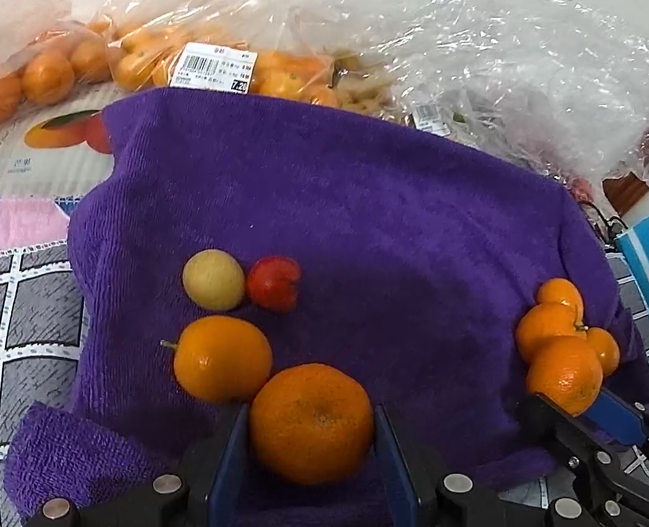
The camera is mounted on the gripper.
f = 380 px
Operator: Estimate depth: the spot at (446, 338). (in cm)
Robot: 18.3 cm
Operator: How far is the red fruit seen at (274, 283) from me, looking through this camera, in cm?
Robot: 14.4 cm
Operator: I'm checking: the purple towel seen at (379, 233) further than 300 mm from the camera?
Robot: nope
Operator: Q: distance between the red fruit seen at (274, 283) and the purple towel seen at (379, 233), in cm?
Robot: 8.6 cm
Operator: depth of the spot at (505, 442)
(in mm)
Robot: 157 mm
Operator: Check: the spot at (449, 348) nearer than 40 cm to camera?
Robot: yep
